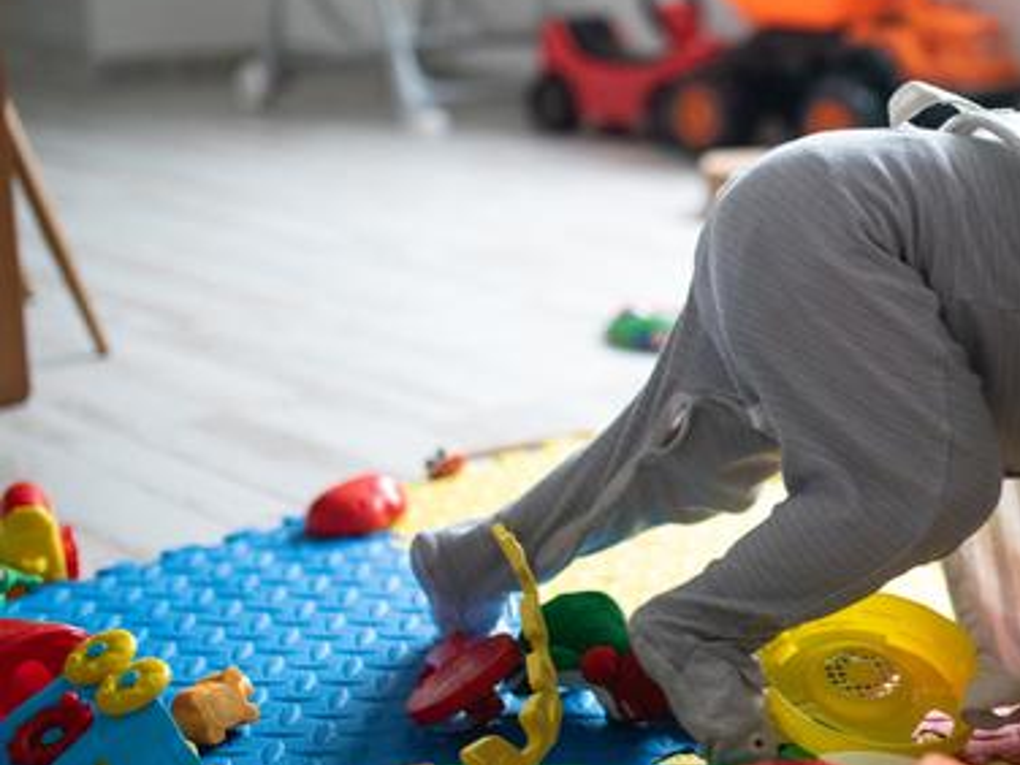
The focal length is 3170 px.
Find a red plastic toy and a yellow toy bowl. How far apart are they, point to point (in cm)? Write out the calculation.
Red plastic toy: pixel (465, 679), depth ≈ 165.9 cm
Yellow toy bowl: pixel (869, 679), depth ≈ 168.4 cm
Difference in the image plane ≈ 21.1 cm
Depth difference = 168.4 - 165.9 = 2.5 cm
Total distance = sqrt(difference in the image plane^2 + depth difference^2) = sqrt(21.1^2 + 2.5^2) = 21.2 cm
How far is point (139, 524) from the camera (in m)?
2.021
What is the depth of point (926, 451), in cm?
157.7
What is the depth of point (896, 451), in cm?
157.6
